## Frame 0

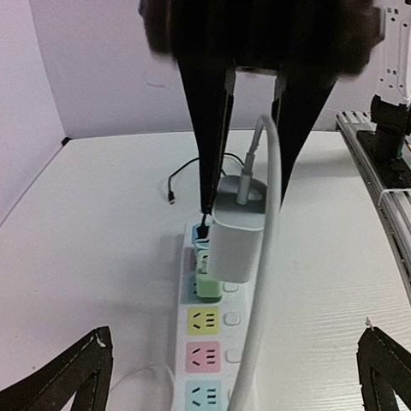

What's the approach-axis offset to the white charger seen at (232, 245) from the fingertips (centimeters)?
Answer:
5.3
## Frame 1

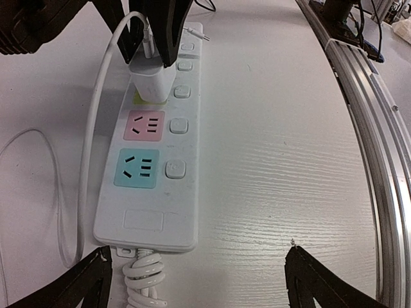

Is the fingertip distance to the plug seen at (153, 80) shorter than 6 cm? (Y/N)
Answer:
N
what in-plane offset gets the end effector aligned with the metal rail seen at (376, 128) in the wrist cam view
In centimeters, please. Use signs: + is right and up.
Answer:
24.0, 1.6
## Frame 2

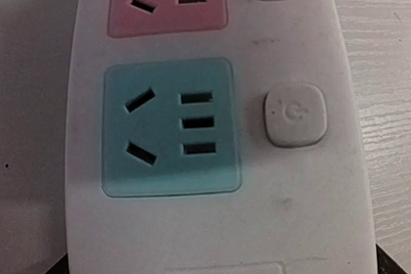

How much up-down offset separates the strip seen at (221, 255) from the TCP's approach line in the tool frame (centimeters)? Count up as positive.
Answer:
2.6
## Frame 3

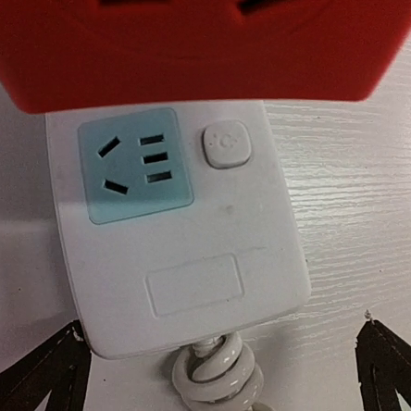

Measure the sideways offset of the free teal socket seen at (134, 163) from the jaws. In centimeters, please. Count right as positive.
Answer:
-2.8
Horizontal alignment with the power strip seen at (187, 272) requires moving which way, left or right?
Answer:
left
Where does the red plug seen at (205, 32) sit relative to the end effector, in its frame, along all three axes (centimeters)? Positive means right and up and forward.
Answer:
-0.2, 8.9, -2.5
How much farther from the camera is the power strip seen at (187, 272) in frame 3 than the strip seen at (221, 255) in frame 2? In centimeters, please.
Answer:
2.5
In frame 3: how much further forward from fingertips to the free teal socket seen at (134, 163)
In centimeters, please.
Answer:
2.7
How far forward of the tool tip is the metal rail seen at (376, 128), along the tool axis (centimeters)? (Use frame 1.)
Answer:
16.0
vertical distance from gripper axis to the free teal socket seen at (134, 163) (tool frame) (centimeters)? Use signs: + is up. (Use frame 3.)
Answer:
5.3
